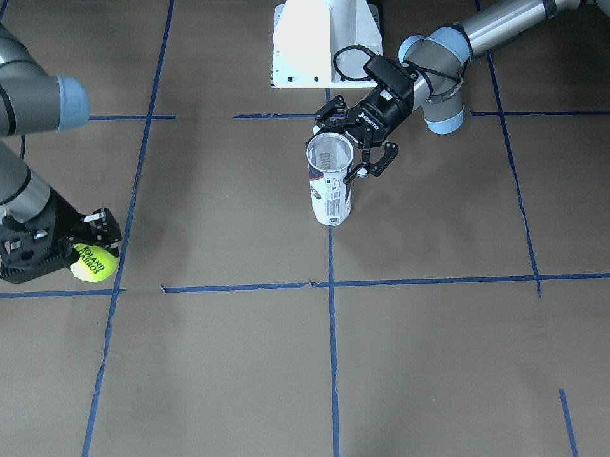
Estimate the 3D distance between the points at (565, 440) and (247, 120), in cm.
88.1
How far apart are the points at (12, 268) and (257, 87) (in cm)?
64.4
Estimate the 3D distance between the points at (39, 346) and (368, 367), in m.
0.578
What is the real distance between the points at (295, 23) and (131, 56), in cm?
39.8
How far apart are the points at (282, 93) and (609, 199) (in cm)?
76.2
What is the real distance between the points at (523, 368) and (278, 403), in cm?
43.6
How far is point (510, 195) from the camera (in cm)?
93.2
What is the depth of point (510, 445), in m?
0.734
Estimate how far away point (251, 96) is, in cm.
101.1
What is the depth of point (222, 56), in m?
1.056
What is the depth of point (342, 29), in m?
0.975
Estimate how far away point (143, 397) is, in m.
0.740
